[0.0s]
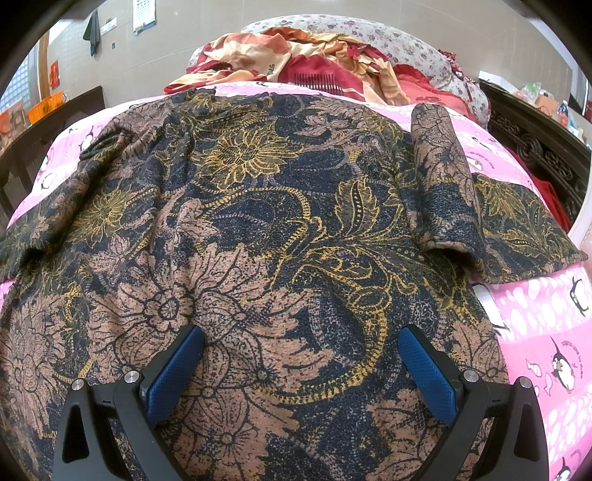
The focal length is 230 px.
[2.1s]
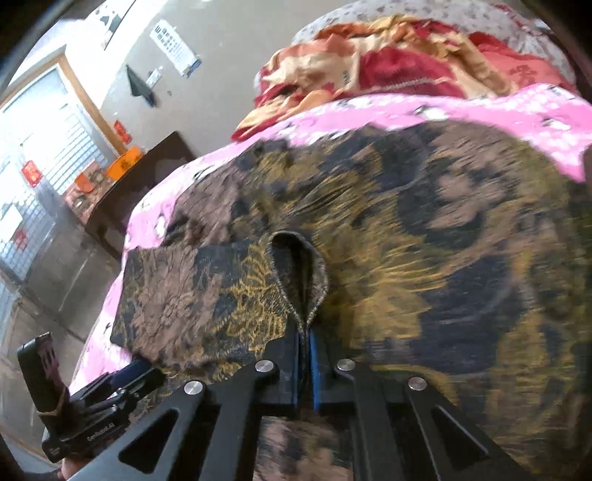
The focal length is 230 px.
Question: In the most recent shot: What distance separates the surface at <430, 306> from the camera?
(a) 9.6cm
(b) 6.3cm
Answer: (a) 9.6cm

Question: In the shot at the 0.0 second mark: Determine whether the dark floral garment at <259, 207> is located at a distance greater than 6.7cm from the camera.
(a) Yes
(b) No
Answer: (a) Yes

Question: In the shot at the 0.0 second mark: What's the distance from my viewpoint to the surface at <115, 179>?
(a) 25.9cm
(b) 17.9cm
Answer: (b) 17.9cm

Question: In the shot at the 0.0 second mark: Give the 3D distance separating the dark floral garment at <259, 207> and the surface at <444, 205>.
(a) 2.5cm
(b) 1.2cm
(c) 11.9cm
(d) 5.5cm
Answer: (c) 11.9cm

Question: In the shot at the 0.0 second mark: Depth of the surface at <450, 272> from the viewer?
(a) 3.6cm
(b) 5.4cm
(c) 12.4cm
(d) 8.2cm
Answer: (c) 12.4cm

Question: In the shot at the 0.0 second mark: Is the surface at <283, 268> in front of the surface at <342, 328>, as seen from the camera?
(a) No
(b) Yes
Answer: (a) No

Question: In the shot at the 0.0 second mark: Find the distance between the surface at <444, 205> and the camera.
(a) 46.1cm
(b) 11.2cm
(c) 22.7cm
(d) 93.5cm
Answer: (b) 11.2cm

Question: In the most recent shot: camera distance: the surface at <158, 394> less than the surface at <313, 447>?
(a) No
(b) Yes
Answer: (a) No

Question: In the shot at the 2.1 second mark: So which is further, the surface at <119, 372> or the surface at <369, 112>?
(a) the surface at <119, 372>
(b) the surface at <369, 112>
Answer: (b) the surface at <369, 112>

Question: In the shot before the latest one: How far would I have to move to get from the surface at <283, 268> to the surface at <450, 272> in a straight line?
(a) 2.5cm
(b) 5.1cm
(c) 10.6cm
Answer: (c) 10.6cm

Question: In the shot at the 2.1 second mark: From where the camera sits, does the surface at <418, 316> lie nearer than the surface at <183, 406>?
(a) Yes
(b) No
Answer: (b) No

